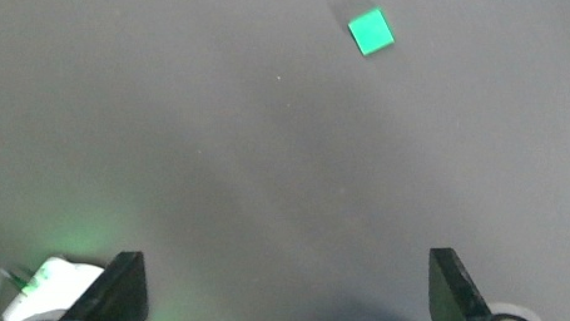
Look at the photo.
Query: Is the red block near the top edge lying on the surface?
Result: The block there is green, not red.
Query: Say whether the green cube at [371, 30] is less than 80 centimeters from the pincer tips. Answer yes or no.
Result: yes
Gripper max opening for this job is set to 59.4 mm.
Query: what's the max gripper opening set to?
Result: 59.4 mm
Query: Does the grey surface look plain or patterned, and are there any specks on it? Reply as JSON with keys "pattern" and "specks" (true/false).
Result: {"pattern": "plain", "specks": true}
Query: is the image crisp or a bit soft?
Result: a bit soft and blurry
